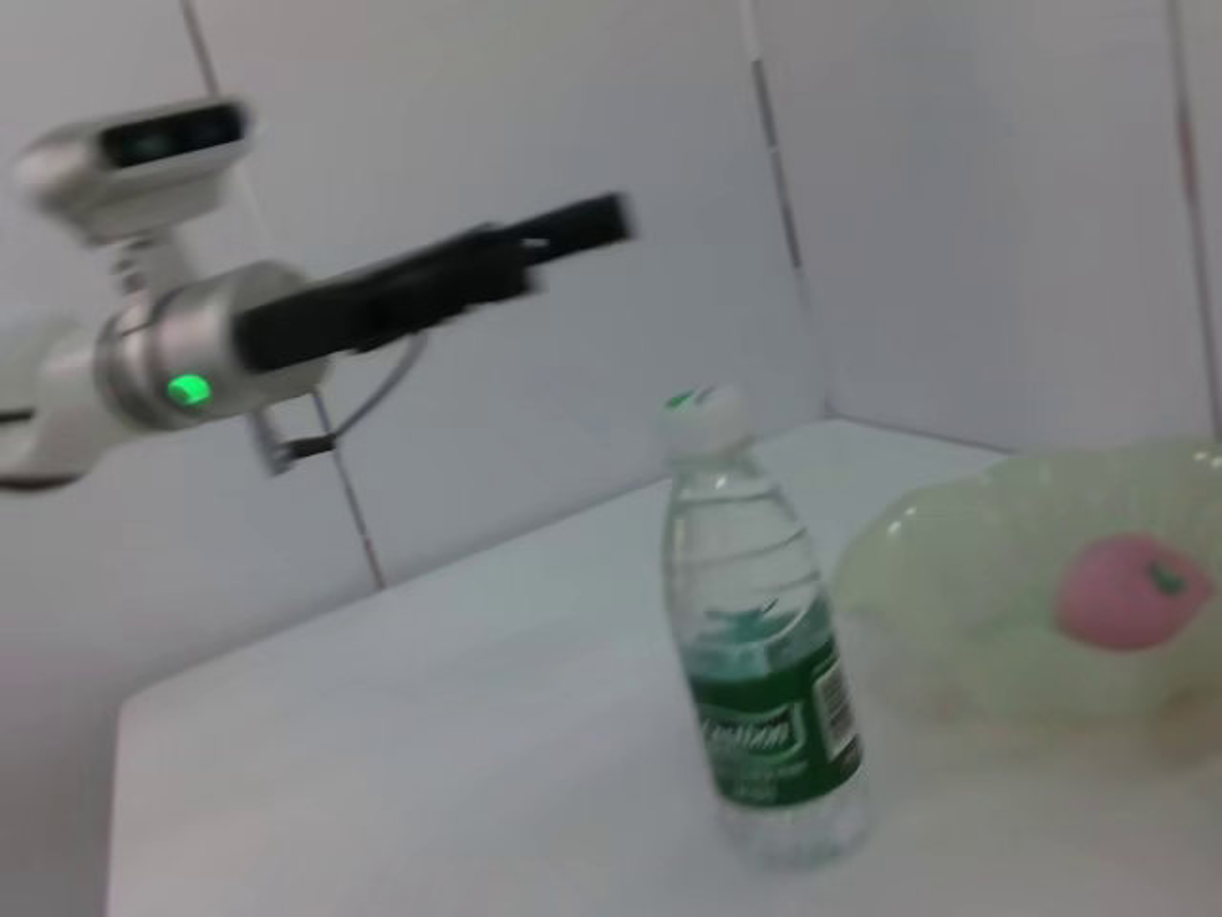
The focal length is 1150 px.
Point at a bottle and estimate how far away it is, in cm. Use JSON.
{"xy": [749, 610], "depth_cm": 40.8}
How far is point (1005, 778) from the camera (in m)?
0.453
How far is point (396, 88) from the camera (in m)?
0.827
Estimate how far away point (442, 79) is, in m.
0.836
